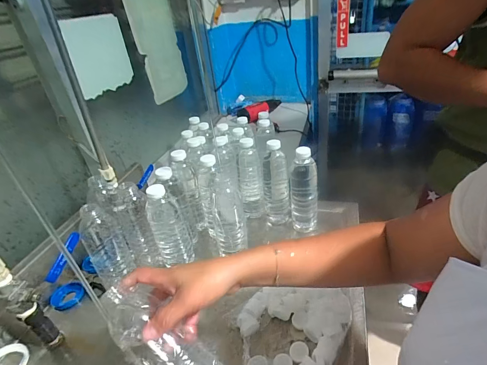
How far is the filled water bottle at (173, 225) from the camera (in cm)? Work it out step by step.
Edge pixels: (154, 184), (182, 263)
True span ≈ 16.8 cm
Span in pixels = √((182 - 154)² + (263 - 184)²) = 84 px
Focal length ≈ 300 px
Distance = focal length · true span / span in pixels = 300 · 16.8 / 84 = 60.0 cm
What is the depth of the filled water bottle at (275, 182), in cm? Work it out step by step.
Edge pixels: (274, 139), (278, 225)
True span ≈ 20.7 cm
Span in pixels = √((278 - 274)² + (225 - 139)²) = 86 px
Distance = focal length · true span / span in pixels = 300 · 20.7 / 86 = 72.2 cm
